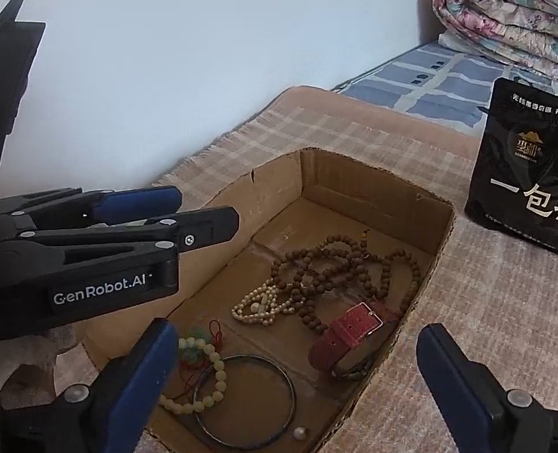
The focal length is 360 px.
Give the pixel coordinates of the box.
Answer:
(429, 252)

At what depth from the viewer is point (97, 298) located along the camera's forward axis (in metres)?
0.105

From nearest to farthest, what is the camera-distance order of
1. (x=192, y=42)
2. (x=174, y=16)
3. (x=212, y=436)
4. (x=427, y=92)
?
(x=212, y=436), (x=174, y=16), (x=192, y=42), (x=427, y=92)

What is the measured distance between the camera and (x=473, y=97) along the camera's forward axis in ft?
1.968

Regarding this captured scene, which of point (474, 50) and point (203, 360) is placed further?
point (474, 50)

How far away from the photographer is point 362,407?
0.211 m

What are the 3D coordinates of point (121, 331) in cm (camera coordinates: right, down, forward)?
(-11.9, 7.9, 24.0)

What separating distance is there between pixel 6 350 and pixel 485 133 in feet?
1.214

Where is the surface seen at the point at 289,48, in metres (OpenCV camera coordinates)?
(0.016, -0.300, 0.544)

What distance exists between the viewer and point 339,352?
19.3 centimetres

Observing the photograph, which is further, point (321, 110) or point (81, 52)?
point (321, 110)

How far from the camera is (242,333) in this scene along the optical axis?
0.855 feet

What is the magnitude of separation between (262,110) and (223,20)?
0.170 m

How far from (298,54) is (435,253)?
17.29 inches

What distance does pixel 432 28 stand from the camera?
0.991m

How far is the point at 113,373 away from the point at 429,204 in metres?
0.263

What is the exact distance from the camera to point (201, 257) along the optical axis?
290 millimetres

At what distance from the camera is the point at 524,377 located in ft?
0.656
